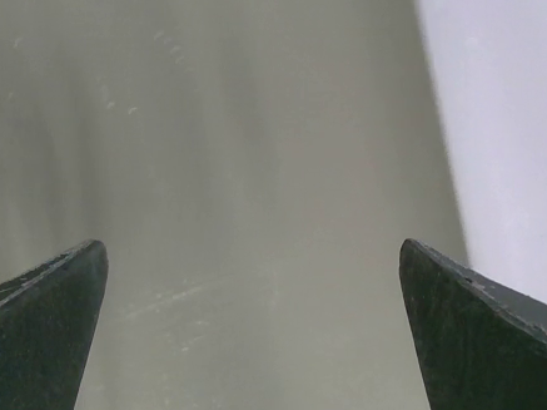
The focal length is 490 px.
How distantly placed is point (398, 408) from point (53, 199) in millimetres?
279

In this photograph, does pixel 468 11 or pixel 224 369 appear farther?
pixel 468 11

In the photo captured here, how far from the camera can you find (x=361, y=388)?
0.348 meters

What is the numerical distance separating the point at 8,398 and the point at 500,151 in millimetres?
407

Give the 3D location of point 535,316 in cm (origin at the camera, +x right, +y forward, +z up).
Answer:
(4.6, 8.8, -2.0)

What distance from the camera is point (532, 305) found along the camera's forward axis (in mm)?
95

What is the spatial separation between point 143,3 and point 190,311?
180 mm

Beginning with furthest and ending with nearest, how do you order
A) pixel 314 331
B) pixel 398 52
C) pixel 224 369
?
pixel 398 52, pixel 314 331, pixel 224 369

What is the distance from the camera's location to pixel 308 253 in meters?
0.327

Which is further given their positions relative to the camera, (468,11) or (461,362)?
(468,11)

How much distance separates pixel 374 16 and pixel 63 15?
0.701 ft

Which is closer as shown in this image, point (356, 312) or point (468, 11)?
point (356, 312)

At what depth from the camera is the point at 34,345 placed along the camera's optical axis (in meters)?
0.104

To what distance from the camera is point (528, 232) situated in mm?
411

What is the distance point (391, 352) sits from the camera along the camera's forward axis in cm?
36.1

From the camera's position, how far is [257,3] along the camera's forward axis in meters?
0.307

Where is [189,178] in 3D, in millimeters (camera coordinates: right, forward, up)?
(-49, 288, 16)

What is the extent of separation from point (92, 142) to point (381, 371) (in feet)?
0.824

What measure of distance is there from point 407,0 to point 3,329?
362 mm

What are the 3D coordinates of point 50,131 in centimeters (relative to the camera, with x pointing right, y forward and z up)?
(-11.7, 25.2, 3.9)

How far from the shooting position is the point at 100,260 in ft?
0.474

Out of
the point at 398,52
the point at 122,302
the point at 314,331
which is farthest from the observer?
the point at 398,52

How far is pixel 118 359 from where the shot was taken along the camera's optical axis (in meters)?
0.270
